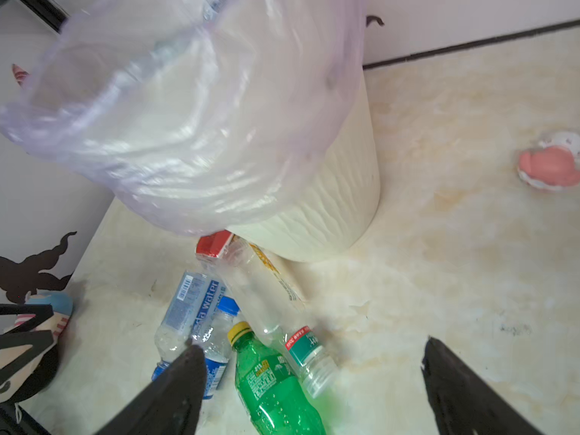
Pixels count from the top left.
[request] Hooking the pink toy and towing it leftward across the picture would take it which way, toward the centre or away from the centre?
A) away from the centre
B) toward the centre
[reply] B
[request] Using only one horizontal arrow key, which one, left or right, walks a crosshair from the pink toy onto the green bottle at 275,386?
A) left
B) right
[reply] A
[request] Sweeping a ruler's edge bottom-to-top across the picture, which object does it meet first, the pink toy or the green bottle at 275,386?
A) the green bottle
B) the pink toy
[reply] A
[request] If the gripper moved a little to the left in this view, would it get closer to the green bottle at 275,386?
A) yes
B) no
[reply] A
